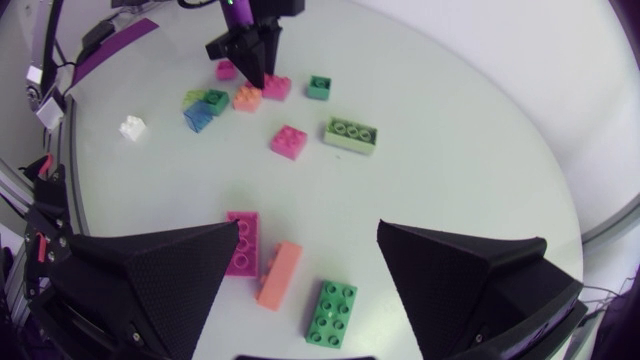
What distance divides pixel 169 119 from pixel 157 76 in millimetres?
151

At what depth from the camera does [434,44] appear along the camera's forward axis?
20.00 inches

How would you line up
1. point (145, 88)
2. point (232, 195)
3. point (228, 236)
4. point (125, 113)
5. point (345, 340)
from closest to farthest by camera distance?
point (228, 236) → point (345, 340) → point (232, 195) → point (125, 113) → point (145, 88)

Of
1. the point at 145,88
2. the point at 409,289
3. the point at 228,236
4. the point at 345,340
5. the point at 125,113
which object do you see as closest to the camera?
the point at 409,289

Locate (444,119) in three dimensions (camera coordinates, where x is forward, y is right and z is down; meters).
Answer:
(0.336, 0.227, -0.084)

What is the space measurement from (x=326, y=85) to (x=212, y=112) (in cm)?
17.1

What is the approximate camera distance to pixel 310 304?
18.8cm

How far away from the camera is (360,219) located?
237mm

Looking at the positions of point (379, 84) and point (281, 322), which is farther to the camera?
point (379, 84)

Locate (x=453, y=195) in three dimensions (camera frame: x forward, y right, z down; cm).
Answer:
(26.1, 19.0, 3.6)

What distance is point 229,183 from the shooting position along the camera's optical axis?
24.7cm

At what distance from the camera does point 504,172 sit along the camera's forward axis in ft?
0.96

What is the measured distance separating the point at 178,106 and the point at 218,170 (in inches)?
5.88

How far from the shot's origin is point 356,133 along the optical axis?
0.27 m

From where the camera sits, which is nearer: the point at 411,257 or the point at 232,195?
the point at 411,257

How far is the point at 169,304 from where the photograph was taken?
1.92 inches

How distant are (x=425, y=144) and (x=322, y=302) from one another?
25.2cm

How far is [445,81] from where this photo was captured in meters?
0.40

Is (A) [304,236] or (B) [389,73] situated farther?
(B) [389,73]

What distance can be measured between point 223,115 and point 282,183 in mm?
138

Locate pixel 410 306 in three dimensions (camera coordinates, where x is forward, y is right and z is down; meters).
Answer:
(0.069, 0.037, 0.052)

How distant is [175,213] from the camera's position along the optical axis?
0.22 meters

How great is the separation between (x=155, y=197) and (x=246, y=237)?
133mm
